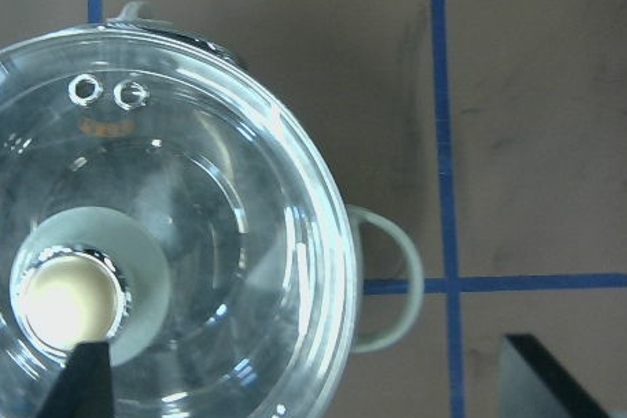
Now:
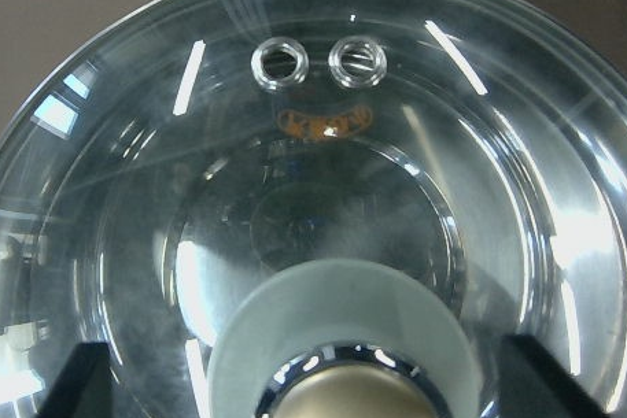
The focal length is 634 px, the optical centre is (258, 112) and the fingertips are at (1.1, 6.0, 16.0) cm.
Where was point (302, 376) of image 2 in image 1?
[58, 255]
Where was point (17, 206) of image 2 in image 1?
out of view
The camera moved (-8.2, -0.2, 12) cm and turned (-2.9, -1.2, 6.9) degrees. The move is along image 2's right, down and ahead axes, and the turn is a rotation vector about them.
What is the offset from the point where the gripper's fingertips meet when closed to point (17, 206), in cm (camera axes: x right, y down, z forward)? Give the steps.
Same point in image 1: out of view, so can't triangulate
Estimated depth ≈ 20.1 cm
Right of the camera = (x - centre x) * depth / focal length = (17 - 258) * 20.1 / 634 = -7.6 cm
Down from the camera = (y - centre y) * depth / focal length = (206 - 112) * 20.1 / 634 = 3.0 cm
From the fingertips = (right, down, depth) - fingertips = (-7.6, 3.0, 20.1) - (1.1, 6.0, 16.0) = (-8.7, -3.0, 4.1) cm
Would the fingertips close on that exact spot? no
